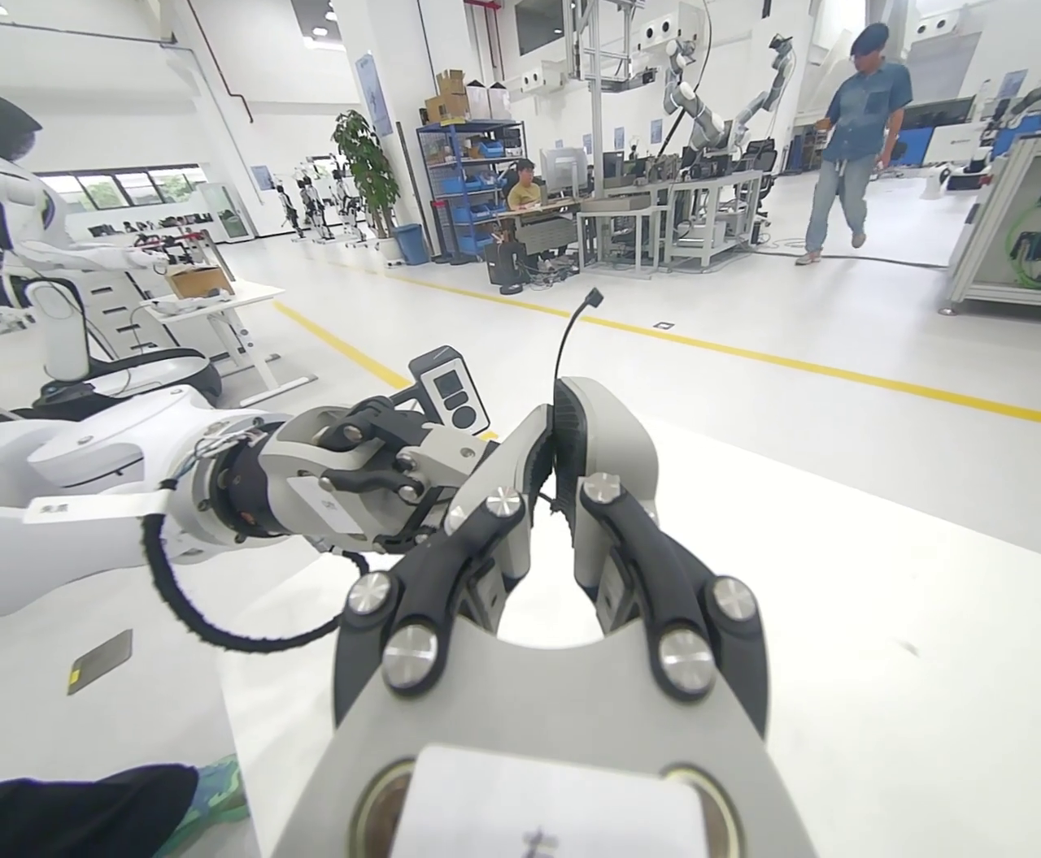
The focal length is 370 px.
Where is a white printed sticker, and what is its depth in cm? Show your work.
Pixel: (554, 805)
Endpoints: (405, 801), (700, 801)
Size in the image = 700 − 405 = 295 px
Physical size ≈ 3.6 cm
Depth = focal length × physical size / size in the image = 370 × 3.6 / 295 = 4.5 cm
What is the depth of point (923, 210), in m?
4.273
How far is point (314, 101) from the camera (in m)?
5.598
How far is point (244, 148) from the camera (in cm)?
532.0
